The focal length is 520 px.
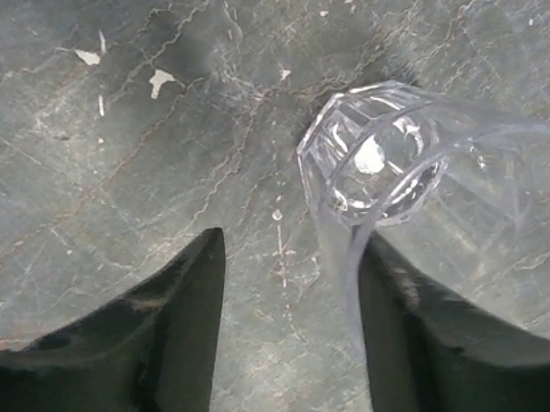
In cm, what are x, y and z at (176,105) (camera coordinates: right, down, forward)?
(-3.6, -3.7, 19.1)

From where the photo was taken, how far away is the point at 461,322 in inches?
3.27

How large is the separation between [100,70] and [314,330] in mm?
151

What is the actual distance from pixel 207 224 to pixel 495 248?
141 mm

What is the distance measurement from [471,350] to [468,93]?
6.66 inches

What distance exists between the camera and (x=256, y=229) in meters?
0.221

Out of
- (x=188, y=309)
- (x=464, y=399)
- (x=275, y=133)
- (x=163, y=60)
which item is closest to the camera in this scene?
(x=464, y=399)

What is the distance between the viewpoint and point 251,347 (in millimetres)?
247

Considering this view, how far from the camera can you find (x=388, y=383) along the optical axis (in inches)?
4.03

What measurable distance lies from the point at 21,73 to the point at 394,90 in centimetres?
13.7

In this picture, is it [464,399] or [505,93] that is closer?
[464,399]

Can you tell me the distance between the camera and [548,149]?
230 mm

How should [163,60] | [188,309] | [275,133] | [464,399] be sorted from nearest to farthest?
1. [464,399]
2. [188,309]
3. [163,60]
4. [275,133]

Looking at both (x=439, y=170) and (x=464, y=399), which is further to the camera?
(x=439, y=170)

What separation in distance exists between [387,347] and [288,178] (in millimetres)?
119

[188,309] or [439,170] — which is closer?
[188,309]

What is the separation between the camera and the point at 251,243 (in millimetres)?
223

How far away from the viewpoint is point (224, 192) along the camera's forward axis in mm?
210

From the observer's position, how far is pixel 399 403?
94 mm

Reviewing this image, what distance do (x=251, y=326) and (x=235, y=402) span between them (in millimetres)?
45

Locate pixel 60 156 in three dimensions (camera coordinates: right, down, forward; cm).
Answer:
(-7.8, -1.8, 19.1)

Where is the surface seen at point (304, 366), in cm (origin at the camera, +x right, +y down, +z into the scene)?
(1.5, 7.9, 25.9)

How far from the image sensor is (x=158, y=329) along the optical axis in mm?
84
